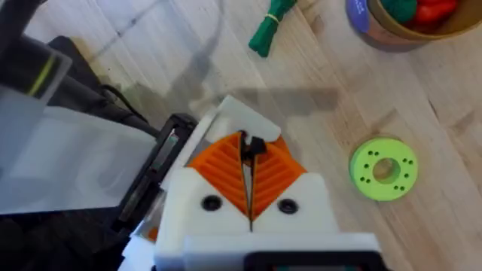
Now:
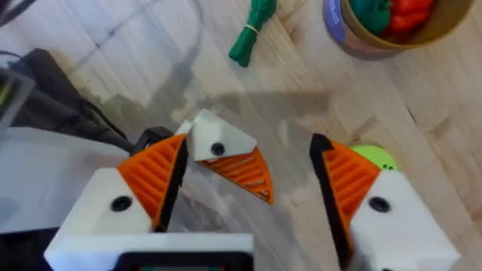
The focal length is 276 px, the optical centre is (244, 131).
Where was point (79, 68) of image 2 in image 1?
[100, 56]
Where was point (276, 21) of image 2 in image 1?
[297, 11]
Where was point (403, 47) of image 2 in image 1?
[429, 37]
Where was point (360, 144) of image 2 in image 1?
[379, 138]
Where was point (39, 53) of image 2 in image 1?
[62, 40]
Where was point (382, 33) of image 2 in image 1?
[409, 23]
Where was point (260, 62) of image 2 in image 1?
[279, 53]
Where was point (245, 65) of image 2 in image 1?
[265, 56]
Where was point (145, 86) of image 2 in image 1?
[165, 75]
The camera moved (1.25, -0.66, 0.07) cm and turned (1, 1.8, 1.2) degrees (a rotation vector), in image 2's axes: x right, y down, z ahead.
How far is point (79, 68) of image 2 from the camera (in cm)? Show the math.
In image 1: (100, 56)
Lens distortion: small
With the camera's turn undone = (100, 56) rotated by (-1, -1.8, -1.2) degrees = (88, 63)
Parallax in x = 88 - 79 = 9 px, too small to triangulate
Depth ≈ 37.8 cm
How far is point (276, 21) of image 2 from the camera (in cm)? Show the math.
In image 1: (297, 11)
Lens distortion: small
With the camera's turn undone = (297, 11) rotated by (-1, -1.8, -1.2) degrees = (285, 16)
Parallax in x = 285 - 276 = 9 px, too small to triangulate
Depth ≈ 37.4 cm
